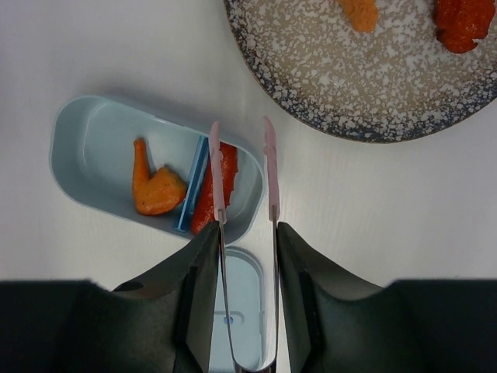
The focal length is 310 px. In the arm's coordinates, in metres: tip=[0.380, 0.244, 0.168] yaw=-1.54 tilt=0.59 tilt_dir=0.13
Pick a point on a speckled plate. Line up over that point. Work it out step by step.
Speckled plate: pixel (389, 85)
Going straight down, the gripper lands at: (258, 171)
Offset right in the picture ≈ 0.113 m
Offset up in the picture ≈ 0.073 m
Picture right, in the arm's axes = (cos(yaw), sin(yaw)) = (cos(-1.54), sin(-1.54)) = (0.031, -1.000)
Picture up, in the arm's axes = (-sin(yaw), cos(yaw)) = (1.000, 0.031)
Move = offset right × picture right + offset up × picture up = 0.113 × (0.031, -1.000) + 0.073 × (1.000, 0.031) = (0.077, -0.111) m
Target = tip + move = (0.380, 0.244) + (0.077, -0.111) = (0.457, 0.133) m
Distance to move = √(0.077² + (-0.111)²) = 0.135 m
Lined up before moving (within 0.02 m)? 0.135 ≥ 0.02, so no
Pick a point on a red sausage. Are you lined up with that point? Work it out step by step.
Red sausage: pixel (204, 210)
Going straight down, the gripper lands at: (258, 171)
Offset right in the picture ≈ -0.050 m
Offset up in the picture ≈ -0.036 m
Picture right, in the arm's axes = (cos(yaw), sin(yaw)) = (cos(-1.54), sin(-1.54)) = (0.031, -1.000)
Picture up, in the arm's axes = (-sin(yaw), cos(yaw)) = (1.000, 0.031)
Move = offset right × picture right + offset up × picture up = -0.050 × (0.031, -1.000) + (-0.036) × (1.000, 0.031) = (-0.038, 0.049) m
Target = tip + move = (0.380, 0.244) + (-0.038, 0.049) = (0.342, 0.293) m
Distance to move = √((-0.038)² + 0.049²) = 0.062 m
Lined up (within 0.02 m)? 0.062 ≥ 0.02, so no
